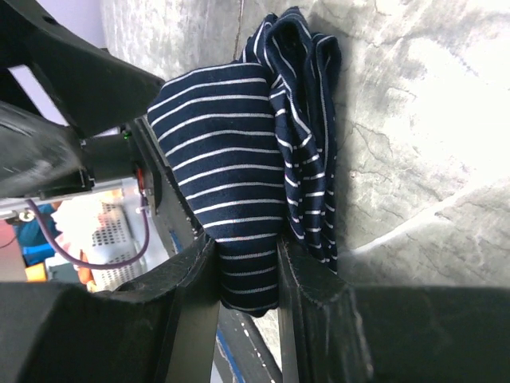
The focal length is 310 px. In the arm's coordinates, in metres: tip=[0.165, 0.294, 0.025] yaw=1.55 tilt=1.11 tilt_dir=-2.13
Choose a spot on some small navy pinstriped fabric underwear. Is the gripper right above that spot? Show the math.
Small navy pinstriped fabric underwear: at (243, 128)
Going straight down, the gripper lands at: (278, 220)
Offset right in the image: about 0.018 m, ignoring height (the point only appears left of the landing spot because of the viewpoint)
Offset up in the image: about 0.052 m
Image right, in the arm's axes = (cos(yaw), sin(yaw)) = (cos(1.55), sin(1.55)) = (0.021, 1.000)
Image up, in the arm's axes = (-sin(yaw), cos(yaw)) = (-1.000, 0.021)
Move = offset right * image right + offset up * image up = 0.018 * (0.021, 1.000) + 0.052 * (-1.000, 0.021) = (-0.052, 0.019) m
Target = tip + move = (0.165, 0.294) + (-0.052, 0.019) = (0.113, 0.313) m
Distance to move = sqrt((-0.052)^2 + 0.019^2) = 0.055 m
Lined up (within 0.02 m)? 0.055 >= 0.02, so no
